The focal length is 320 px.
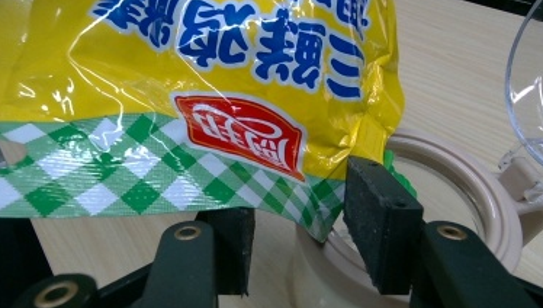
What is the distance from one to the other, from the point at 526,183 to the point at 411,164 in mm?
42

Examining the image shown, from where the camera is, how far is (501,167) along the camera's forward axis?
123 millimetres

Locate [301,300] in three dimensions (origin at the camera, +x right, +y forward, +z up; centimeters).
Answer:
(1.7, 18.2, -8.5)

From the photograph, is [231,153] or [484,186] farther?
[484,186]

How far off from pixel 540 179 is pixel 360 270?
75mm

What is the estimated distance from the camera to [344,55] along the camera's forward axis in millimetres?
88

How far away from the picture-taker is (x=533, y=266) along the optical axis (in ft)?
0.626

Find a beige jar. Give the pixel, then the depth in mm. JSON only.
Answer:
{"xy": [468, 205], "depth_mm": 122}

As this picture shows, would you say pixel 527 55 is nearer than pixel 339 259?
No

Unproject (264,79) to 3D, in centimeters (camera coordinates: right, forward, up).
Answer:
(-0.2, 9.3, 2.2)

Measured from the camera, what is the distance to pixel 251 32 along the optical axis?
0.091 m

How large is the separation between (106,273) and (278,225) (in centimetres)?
11.4

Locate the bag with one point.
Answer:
(185, 80)

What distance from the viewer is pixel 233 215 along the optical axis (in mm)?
72

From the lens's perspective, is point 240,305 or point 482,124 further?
point 482,124

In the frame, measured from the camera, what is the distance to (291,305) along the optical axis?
180 millimetres

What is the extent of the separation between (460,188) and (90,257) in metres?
0.218

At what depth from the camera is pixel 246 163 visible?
79 mm

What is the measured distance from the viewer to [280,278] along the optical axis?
0.628 feet
